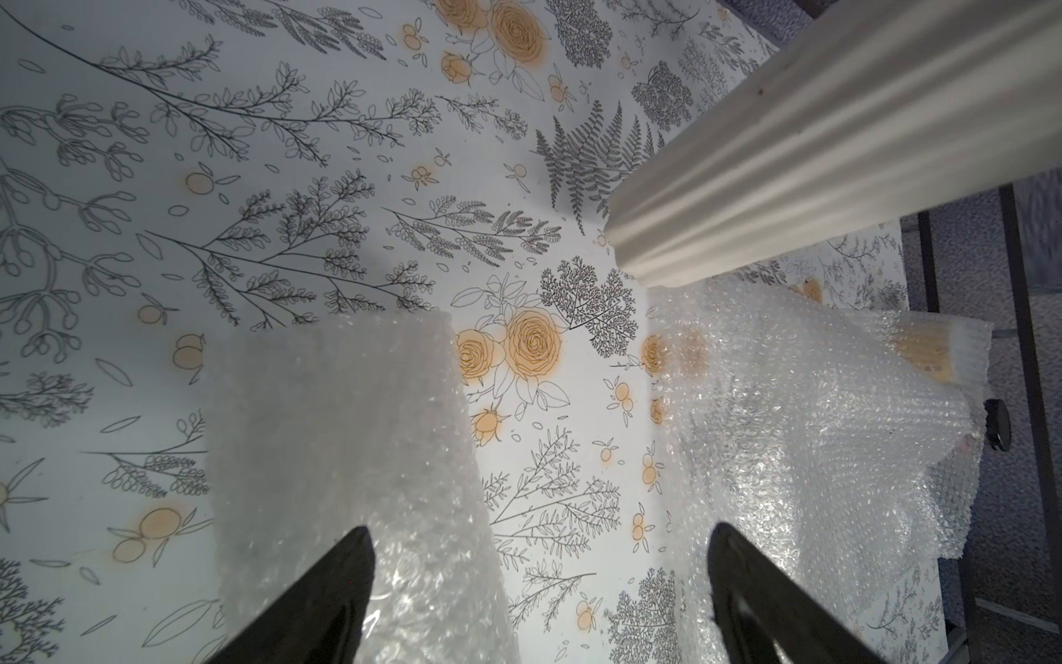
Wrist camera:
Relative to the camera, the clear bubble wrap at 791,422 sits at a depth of 33.9 cm.
